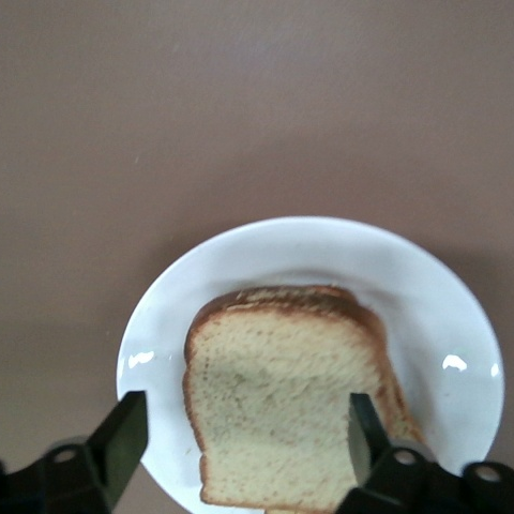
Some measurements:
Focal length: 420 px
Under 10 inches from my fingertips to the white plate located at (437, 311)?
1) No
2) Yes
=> 2)
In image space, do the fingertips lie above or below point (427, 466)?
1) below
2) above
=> 2)
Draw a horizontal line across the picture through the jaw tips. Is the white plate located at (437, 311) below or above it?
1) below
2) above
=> 2)
